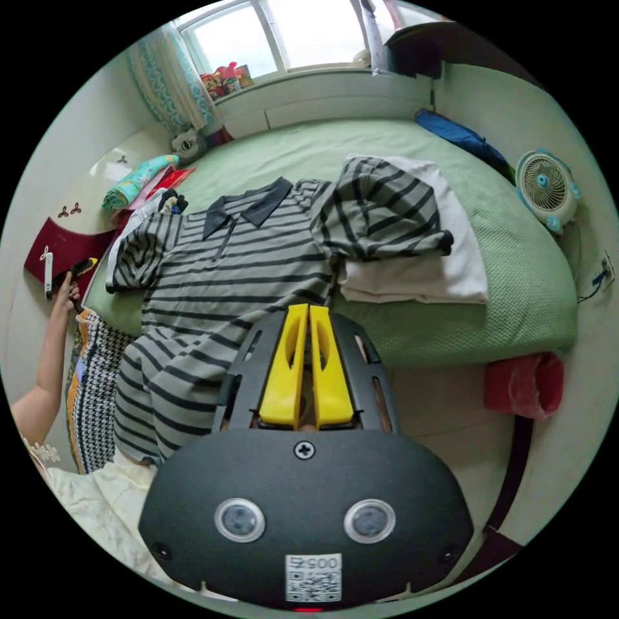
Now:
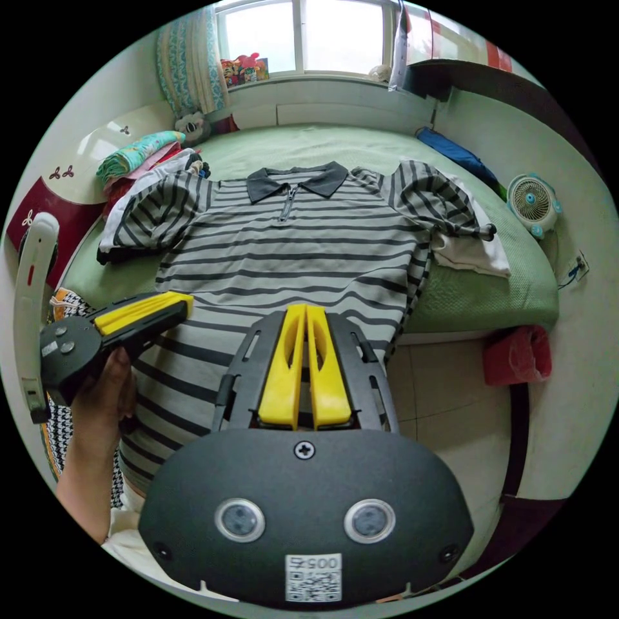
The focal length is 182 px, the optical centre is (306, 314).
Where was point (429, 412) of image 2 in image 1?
[406, 433]
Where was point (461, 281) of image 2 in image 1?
[388, 316]
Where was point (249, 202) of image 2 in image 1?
[202, 238]
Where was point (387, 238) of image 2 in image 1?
[288, 273]
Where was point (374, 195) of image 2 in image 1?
[304, 214]
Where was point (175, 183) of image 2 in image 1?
[147, 229]
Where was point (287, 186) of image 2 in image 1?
[231, 216]
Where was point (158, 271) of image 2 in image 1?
[142, 304]
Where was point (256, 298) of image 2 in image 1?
[185, 336]
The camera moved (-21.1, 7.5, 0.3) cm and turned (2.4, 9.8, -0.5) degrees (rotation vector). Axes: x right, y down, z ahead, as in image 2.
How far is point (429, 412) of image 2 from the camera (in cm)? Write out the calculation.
In image 1: (406, 433)
Lens distortion: too large to triangulate
Depth by eye ~ 55.5 cm
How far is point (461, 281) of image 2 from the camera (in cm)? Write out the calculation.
In image 1: (388, 316)
Lens distortion: too large to triangulate
Depth by eye ~ 26.0 cm
